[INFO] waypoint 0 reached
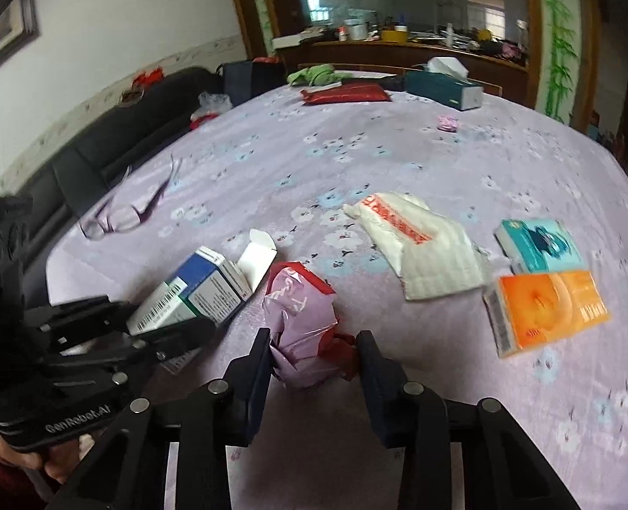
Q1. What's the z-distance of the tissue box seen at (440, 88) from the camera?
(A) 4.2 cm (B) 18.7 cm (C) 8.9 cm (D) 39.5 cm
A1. (D)

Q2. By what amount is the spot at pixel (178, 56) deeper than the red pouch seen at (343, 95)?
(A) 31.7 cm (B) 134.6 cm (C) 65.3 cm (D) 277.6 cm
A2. (C)

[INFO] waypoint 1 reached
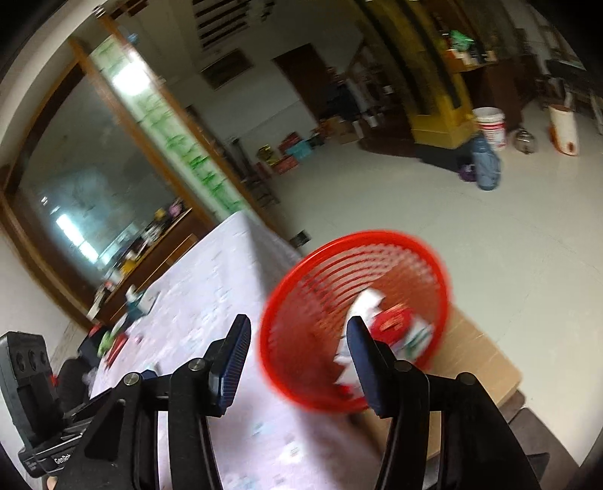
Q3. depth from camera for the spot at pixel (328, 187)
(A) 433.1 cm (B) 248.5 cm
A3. (B)

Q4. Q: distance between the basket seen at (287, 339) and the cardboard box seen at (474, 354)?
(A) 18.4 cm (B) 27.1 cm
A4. (B)

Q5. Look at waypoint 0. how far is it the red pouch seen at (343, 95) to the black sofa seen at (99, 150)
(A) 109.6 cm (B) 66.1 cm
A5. (A)

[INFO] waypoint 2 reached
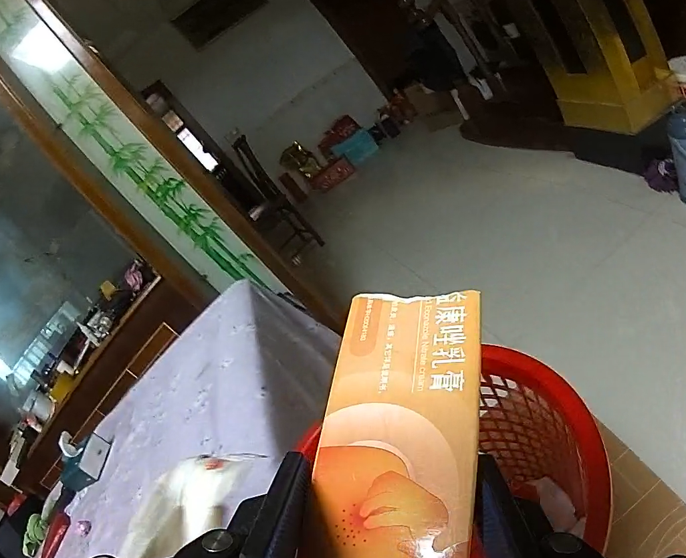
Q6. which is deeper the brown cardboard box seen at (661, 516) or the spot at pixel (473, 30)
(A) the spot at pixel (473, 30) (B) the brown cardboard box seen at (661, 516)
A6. (A)

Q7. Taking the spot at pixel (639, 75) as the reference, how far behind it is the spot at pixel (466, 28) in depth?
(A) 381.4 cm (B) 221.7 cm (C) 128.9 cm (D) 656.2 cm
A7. (C)

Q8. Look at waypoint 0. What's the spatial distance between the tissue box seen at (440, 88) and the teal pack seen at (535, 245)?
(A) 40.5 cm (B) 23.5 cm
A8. (A)

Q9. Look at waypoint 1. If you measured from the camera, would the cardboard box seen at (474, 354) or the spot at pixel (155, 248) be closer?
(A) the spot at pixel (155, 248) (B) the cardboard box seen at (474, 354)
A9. (B)

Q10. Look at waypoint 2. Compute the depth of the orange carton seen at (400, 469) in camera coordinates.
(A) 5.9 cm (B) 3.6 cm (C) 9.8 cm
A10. (C)

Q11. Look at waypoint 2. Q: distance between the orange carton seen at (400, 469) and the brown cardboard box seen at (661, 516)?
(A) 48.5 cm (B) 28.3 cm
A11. (B)

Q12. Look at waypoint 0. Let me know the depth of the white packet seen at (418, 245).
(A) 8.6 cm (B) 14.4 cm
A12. (B)

